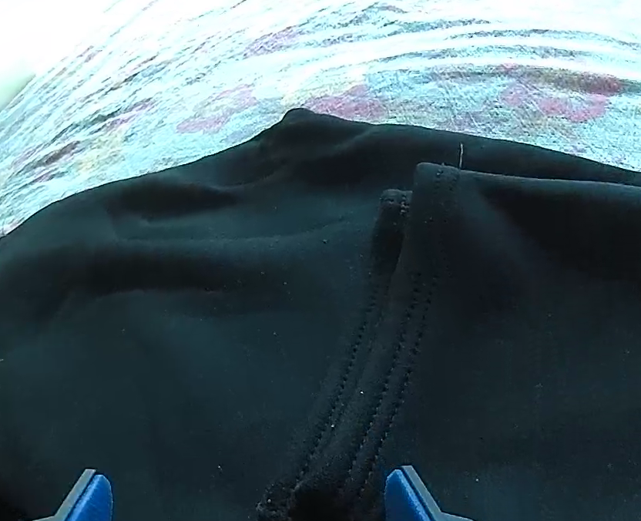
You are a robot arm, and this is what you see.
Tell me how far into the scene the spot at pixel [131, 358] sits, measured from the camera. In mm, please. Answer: 189 millimeters
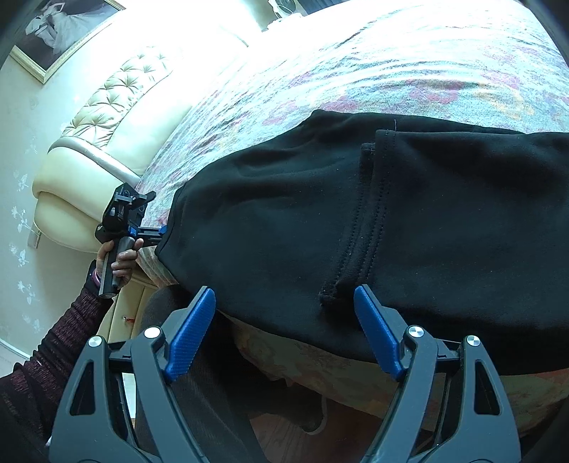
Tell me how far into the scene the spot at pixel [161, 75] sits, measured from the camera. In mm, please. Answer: 835 millimeters
